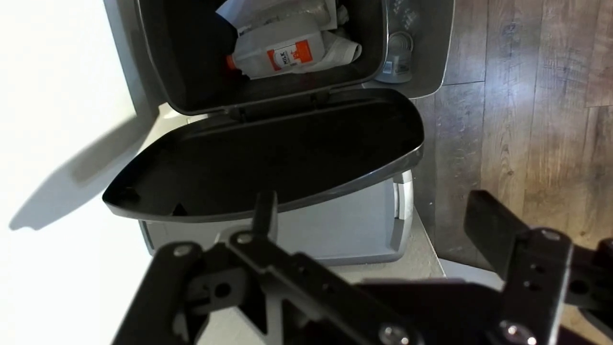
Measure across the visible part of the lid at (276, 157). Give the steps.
Real size ≈ 39.7 cm
Endpoints: (105, 191), (422, 130)
Size in pixels = √((422 - 105)² + (191 - 130)²) = 323 px
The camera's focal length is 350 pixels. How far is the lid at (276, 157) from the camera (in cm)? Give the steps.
Depth = focal length × real size / size in pixels = 350 × 39.7 / 323 = 43.0 cm
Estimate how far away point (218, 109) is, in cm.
62.1
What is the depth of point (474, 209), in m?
0.15
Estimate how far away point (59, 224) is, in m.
0.47
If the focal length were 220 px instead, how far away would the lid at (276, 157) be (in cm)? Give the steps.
Depth = focal length × real size / size in pixels = 220 × 39.7 / 323 = 27.0 cm
